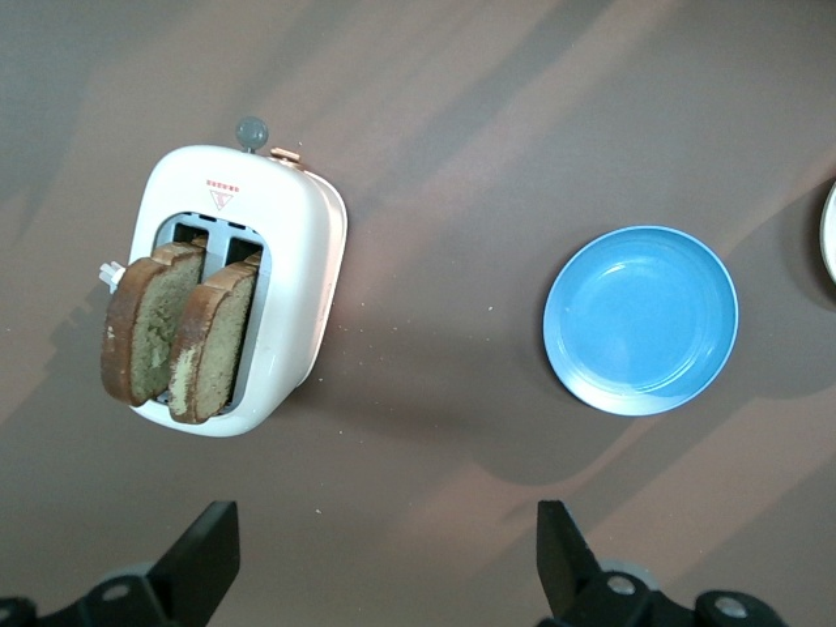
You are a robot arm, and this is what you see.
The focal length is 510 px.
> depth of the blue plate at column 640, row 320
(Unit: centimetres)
It's roughly 53.9 centimetres from the lens.
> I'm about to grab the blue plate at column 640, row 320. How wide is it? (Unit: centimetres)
Around 20.1 centimetres across.
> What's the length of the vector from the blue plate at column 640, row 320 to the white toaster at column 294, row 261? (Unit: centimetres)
It's about 36.9 centimetres.
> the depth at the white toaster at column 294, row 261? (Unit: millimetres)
I'd estimate 377 millimetres.
